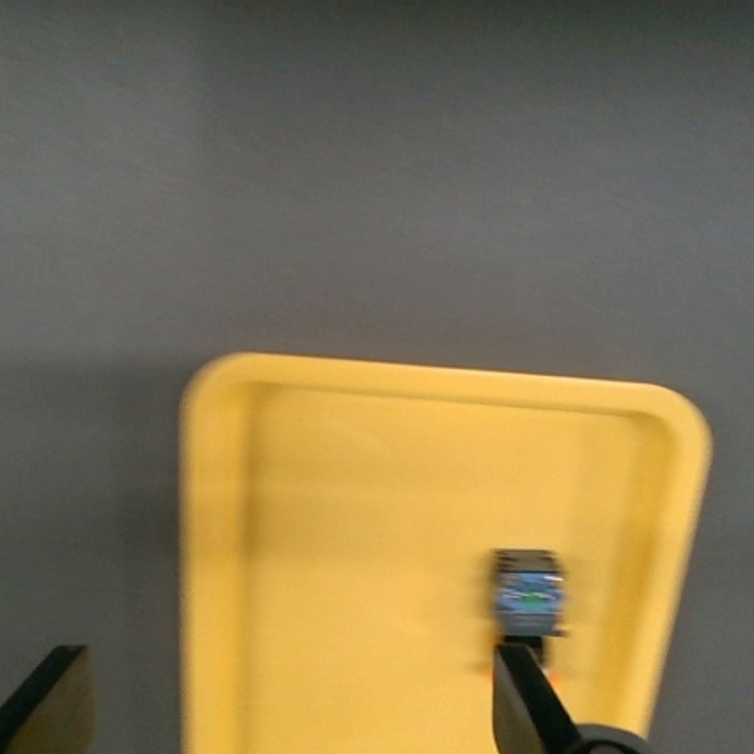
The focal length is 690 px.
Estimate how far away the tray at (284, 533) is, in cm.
37.8
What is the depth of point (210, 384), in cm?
35.0
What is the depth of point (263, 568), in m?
0.404
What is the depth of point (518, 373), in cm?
36.1
